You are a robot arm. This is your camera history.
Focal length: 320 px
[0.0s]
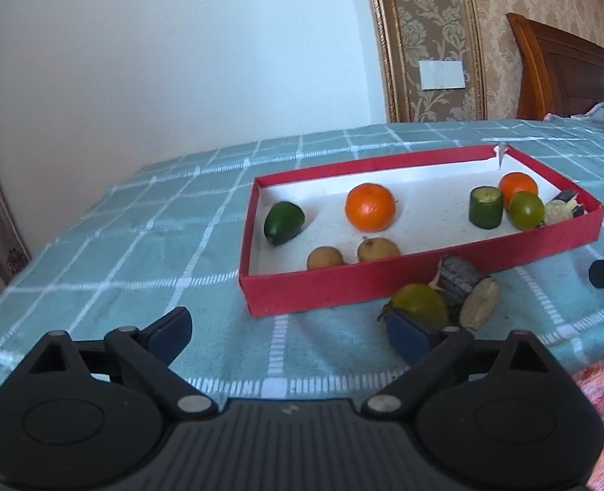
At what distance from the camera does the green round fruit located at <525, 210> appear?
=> 224 millimeters.
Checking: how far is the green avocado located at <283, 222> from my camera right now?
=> 267 millimeters.
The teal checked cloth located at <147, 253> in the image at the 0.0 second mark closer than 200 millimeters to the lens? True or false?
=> False.
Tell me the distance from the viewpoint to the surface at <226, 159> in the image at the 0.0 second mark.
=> 576 millimeters.
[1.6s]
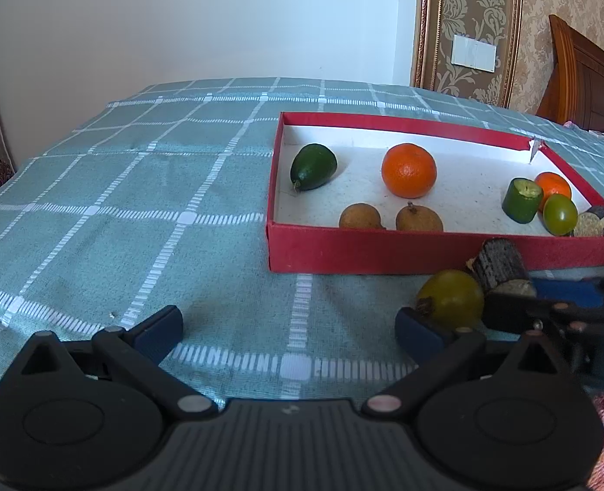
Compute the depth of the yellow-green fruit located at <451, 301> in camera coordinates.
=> 133 millimeters.
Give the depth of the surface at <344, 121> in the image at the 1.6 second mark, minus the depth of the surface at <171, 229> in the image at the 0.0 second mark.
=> -46 millimeters.
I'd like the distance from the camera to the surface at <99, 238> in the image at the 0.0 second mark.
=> 353 millimeters.
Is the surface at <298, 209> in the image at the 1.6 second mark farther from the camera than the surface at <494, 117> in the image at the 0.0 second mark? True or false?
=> False.
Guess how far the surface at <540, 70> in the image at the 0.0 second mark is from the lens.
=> 789 millimeters.
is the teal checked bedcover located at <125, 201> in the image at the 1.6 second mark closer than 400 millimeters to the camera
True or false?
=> True.
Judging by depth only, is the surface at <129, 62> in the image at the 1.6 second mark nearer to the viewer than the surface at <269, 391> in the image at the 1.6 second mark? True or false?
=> False.
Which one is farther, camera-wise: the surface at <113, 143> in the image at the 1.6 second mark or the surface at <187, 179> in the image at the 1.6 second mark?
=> The surface at <113, 143> in the image at the 1.6 second mark.
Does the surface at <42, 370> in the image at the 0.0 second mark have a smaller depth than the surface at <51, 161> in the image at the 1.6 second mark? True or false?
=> True.
